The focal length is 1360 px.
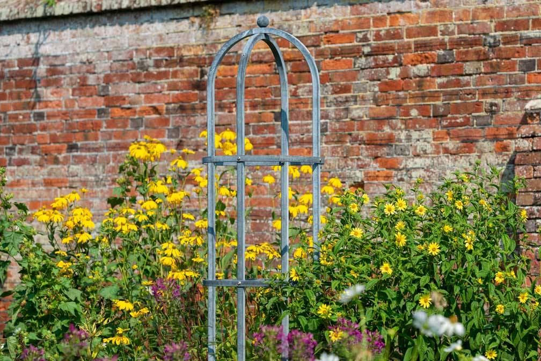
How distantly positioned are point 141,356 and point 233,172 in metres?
2.02

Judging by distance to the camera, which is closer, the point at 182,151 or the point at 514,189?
the point at 514,189

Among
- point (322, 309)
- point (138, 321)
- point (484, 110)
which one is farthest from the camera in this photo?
point (484, 110)

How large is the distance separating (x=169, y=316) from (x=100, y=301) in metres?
1.80

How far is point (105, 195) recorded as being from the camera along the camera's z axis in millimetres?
11016

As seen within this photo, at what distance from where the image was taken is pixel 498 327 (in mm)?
6480

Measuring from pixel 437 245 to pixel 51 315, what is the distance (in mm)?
2806

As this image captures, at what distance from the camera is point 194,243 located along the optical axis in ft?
26.5

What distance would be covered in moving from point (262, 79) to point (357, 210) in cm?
374

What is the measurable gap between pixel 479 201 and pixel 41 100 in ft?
18.5

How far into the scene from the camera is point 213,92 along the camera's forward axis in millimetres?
6828

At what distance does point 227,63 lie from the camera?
414 inches

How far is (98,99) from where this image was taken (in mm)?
11117

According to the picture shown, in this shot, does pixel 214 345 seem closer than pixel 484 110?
Yes

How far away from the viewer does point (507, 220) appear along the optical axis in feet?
21.9

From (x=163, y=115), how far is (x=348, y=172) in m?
1.72

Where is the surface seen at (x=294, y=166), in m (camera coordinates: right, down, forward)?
(0.16, -0.10, 9.11)

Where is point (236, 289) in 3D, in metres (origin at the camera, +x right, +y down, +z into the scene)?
(-0.16, 0.53, 6.64)

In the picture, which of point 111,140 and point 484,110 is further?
point 111,140

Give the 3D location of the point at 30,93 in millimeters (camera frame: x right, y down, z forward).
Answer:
(-2029, -739, 11547)

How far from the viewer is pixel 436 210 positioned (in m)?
6.95

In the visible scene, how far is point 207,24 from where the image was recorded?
10.6 meters

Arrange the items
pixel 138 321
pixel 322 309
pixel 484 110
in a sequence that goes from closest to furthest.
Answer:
pixel 322 309
pixel 138 321
pixel 484 110
